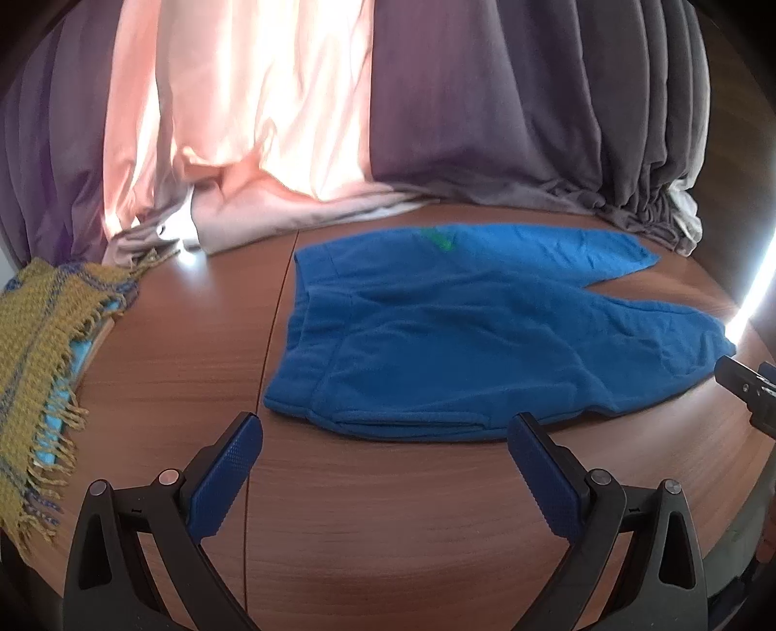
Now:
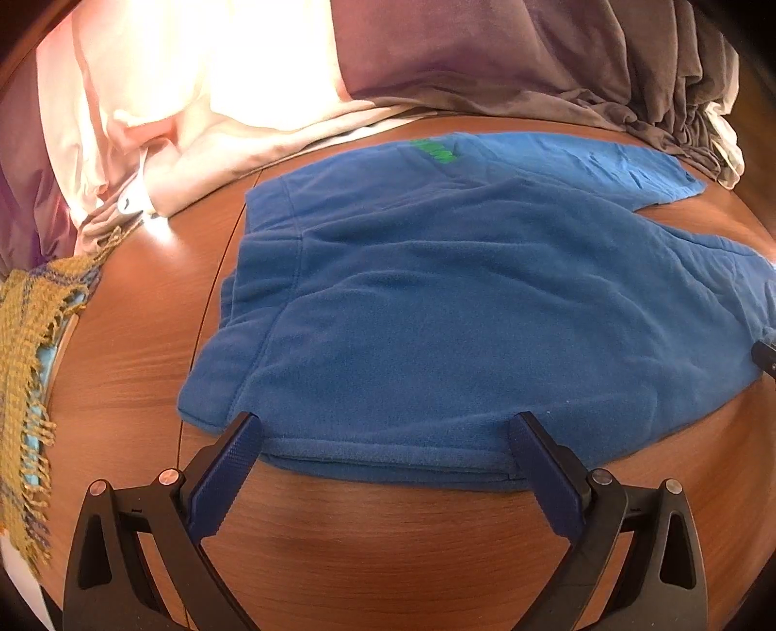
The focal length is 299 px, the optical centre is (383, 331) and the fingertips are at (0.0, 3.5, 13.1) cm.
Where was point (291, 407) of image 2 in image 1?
[357, 394]
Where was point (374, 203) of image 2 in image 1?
[396, 277]
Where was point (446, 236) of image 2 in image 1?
[446, 302]
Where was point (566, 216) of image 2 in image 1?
[522, 291]
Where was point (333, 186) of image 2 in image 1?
[365, 258]
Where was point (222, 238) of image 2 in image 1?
[274, 283]
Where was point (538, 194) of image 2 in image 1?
[506, 278]
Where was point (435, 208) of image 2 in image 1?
[440, 286]
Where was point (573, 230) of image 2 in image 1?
[525, 300]
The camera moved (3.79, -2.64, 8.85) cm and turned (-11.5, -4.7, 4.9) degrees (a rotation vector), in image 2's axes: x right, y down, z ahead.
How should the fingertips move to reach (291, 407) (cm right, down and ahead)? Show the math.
In image 1: (357, 394)
Lens distortion: small
With the camera's turn undone = (357, 394) rotated by (11.5, 4.7, -4.9) degrees = (385, 334)
Shift in x = 385 − 291 = 94 px
Pixels from centre = 385 − 383 = 2 px
Depth = (focal length × move right − pixels from centre × move ahead) ÷ shift = (299 × 3.79 − 2 × 8.85) ÷ 94 = (1133.21 − 17.7) ÷ 94 = 1115.51 ÷ 94 = 11.9 cm
Right of the camera ≈ -3.8 cm
Down from the camera ≈ 3.2 cm
From the fingertips = (right, down, depth) − fingertips = (-3.8, 3.2, 11.9) − (0.0, 3.5, 13.1) = (-3.8, -0.3, -1.2) cm
Between the fingers? maybe
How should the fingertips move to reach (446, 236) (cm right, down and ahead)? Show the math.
In image 1: (446, 302)
Lens distortion: too large to triangulate
Estimated depth ≈ 15.3 cm
Right of the camera ≈ 3.5 cm
Down from the camera ≈ -5.1 cm
From the fingertips = (right, down, depth) − fingertips = (3.5, -5.1, 15.3) − (0.0, 3.5, 13.1) = (3.5, -8.6, 2.2) cm
Between the fingers? no
